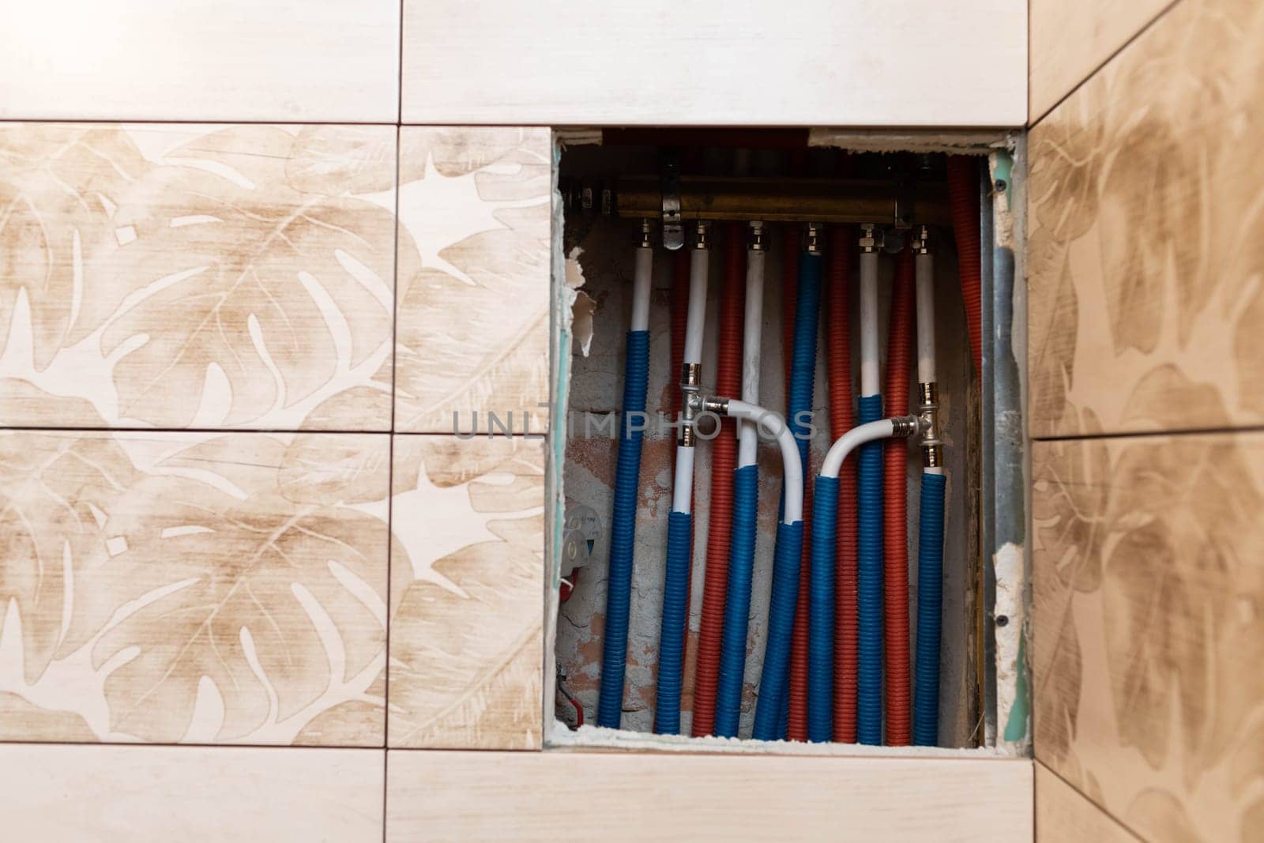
[request] Guess how far pixel (754, 204) is from the lens. (Unit: metres)
[reply] Depth: 1.093 m.
[request] Range to the white plastic water pipe located at (692, 355)? (Unit: metres)
[reply] Looks like 1.117 m.
[request] The mounting hardware located at (671, 205) — depth? (Unit: metres)
[reply] I'd estimate 1.087 m.
[request] How far does pixel (834, 129) lie from the point of view of this shot? (Unit: metres)
[reply] I'd estimate 0.904 m.
[request] Tell me how far it is between the mounting hardware located at (671, 205) and the white plastic water pipe located at (692, 355). (Unit: metres)
[reply] That's roughly 0.141 m.
[request] What's the distance to pixel (13, 645) from the camera position? (Unit: metres)
[reply] Looks like 0.894 m.
